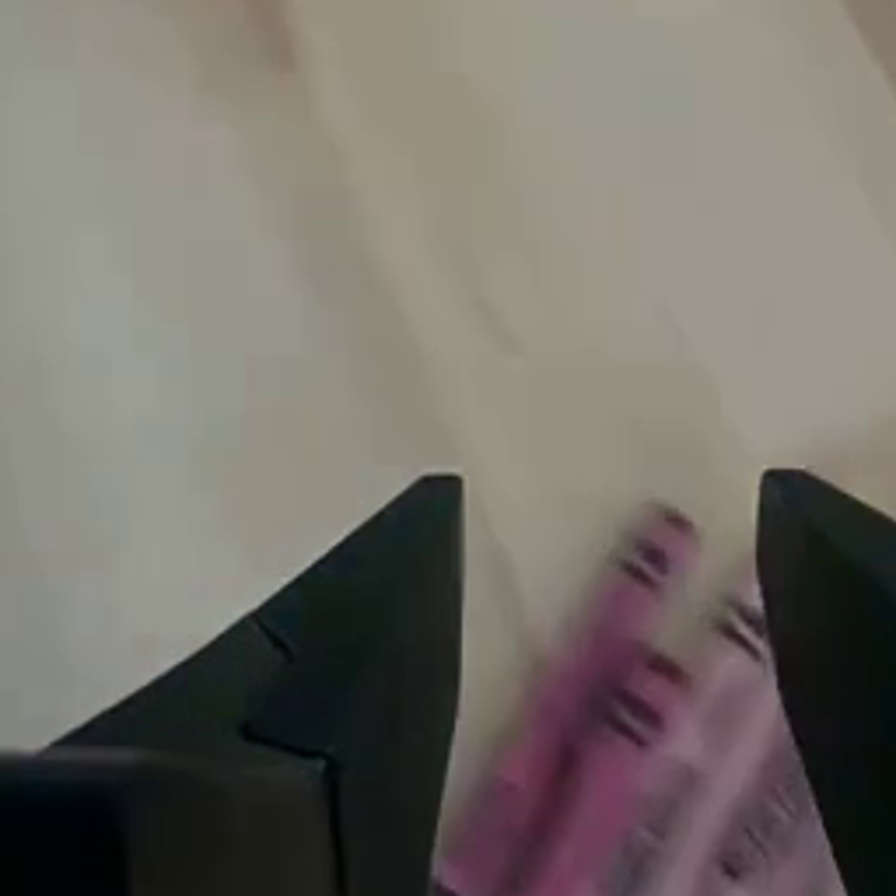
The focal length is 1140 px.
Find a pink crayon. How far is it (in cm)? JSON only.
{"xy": [722, 733], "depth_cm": 18.3}
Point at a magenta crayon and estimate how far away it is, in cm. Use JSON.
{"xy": [512, 803], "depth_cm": 17.6}
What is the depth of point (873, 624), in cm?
8.0
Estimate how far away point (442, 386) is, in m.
0.202
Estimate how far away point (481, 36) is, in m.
0.230
